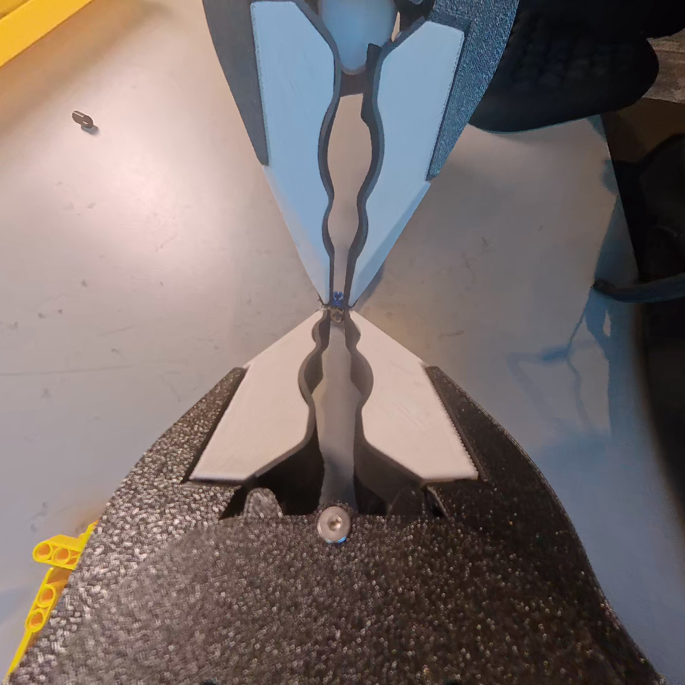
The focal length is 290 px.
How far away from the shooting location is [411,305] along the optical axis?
0.584 ft

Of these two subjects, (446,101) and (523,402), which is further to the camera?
(523,402)

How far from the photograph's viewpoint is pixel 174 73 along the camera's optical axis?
21.4cm

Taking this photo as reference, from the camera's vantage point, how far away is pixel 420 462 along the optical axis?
67 millimetres

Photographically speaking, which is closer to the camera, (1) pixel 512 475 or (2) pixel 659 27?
(1) pixel 512 475

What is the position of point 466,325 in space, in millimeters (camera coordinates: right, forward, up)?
(76, 176, 10)

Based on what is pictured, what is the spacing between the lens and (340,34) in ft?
0.340

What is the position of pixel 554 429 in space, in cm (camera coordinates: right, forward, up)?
(12.0, 16.3, -4.9)

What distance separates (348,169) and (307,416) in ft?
0.619

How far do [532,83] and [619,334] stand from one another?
18.6 centimetres

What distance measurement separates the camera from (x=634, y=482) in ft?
0.517

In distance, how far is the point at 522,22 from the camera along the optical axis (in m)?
0.219

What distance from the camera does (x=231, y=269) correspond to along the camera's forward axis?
0.580 feet

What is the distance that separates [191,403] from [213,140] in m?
0.180

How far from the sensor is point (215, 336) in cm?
16.6

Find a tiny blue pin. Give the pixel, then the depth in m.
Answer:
(337, 296), 0.149 m

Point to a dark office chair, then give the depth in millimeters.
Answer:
(574, 55), 213 millimeters

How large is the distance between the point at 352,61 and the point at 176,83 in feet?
0.593

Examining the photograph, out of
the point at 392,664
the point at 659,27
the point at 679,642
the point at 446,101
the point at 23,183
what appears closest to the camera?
the point at 392,664
